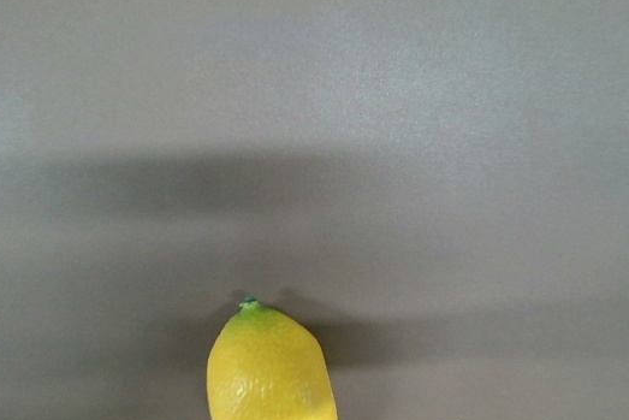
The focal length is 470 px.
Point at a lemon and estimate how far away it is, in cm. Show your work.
Pixel: (271, 395)
Edges: (208, 403), (328, 375)
Size in pixels = √((328 − 208)² + (403 − 375)²) = 123 px
Real size ≈ 5.8 cm
Depth = focal length × real size / size in pixels = 470 × 5.8 / 123 = 22.2 cm
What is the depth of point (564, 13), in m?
0.216
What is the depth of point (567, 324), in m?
0.256
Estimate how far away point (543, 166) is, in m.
0.234
